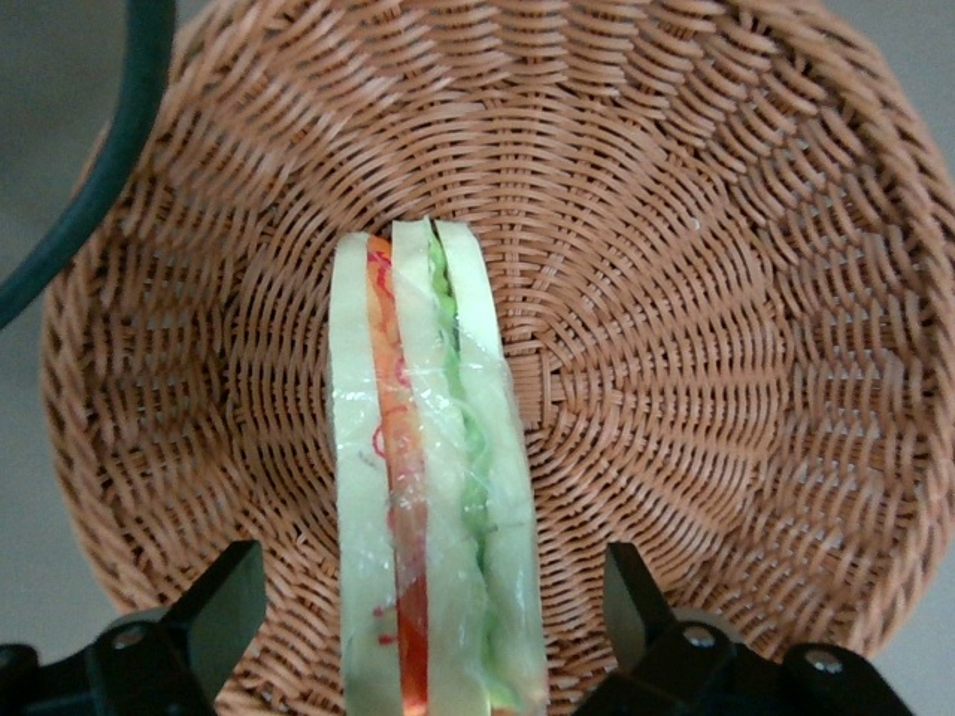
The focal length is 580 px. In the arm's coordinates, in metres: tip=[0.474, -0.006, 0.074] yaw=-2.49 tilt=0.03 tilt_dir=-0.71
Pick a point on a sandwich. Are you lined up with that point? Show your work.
Sandwich: at (424, 524)
Going straight down, the gripper lands at: (438, 551)
Gap right in the picture ≈ 0.000 m
Gap up in the picture ≈ 0.019 m
Picture right, in the arm's axes = (cos(yaw), sin(yaw)) = (cos(-2.49), sin(-2.49)) = (-0.795, -0.606)
Picture up, in the arm's axes = (-sin(yaw), cos(yaw)) = (0.606, -0.795)
Move = gap right × picture right + gap up × picture up = 0.000 × (-0.795, -0.606) + 0.019 × (0.606, -0.795) = (0.012, -0.015) m
Goal = tip + move = (0.474, -0.006) + (0.012, -0.015) = (0.486, -0.021) m
Distance to move = √(0.012² + (-0.015)²) = 0.019 m
Lined up (within 0.02 m)? 0.019 < 0.02, so yes
